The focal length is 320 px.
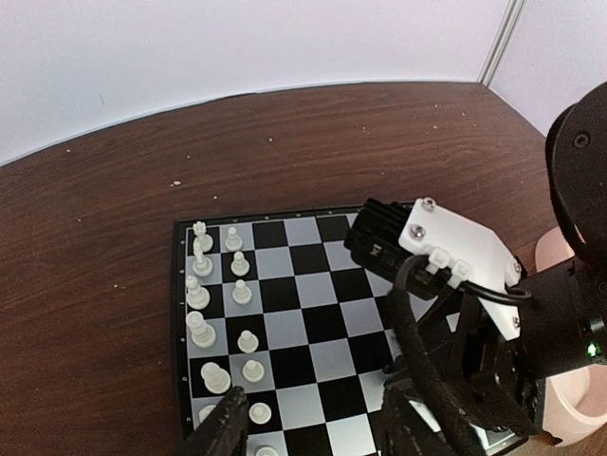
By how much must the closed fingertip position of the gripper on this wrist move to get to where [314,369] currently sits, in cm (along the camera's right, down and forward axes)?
(0.0, 4.7, 13.7)

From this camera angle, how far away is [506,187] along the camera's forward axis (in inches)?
16.73

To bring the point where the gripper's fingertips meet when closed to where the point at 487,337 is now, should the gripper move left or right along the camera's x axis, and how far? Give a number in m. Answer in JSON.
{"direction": "right", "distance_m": 0.084}

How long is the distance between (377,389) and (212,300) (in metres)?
0.151

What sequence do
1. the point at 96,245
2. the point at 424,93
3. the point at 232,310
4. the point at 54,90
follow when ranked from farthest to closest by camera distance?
the point at 424,93, the point at 54,90, the point at 96,245, the point at 232,310

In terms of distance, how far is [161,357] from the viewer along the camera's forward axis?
23.4cm

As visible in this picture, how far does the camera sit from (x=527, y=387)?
0.125 metres

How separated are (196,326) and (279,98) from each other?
40.4cm

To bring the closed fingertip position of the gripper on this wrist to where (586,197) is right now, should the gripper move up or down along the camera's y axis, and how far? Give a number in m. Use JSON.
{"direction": "up", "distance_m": 0.064}

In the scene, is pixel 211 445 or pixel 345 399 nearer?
pixel 211 445

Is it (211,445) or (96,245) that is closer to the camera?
(211,445)

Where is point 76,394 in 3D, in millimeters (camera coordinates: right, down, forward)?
(-201, 134, 198)

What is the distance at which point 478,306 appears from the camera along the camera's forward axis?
15.3 cm

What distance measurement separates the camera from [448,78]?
0.668 meters

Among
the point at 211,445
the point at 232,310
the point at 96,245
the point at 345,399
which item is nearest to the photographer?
the point at 211,445

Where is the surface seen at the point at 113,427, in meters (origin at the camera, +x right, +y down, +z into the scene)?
(-0.160, 0.151, 0.191)

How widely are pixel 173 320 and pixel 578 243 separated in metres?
0.262

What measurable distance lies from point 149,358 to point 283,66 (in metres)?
0.488

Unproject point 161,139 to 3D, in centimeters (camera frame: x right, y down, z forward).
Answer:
(-20.9, -13.6, 39.6)

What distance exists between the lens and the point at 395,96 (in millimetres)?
540

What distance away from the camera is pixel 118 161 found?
363mm

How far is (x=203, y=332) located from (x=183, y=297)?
52mm

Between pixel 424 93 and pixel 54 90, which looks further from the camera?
pixel 424 93

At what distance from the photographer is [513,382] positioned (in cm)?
12.1

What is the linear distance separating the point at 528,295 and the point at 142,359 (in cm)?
27.8

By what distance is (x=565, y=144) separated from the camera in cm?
7.4

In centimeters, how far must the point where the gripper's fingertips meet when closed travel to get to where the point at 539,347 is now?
11.0
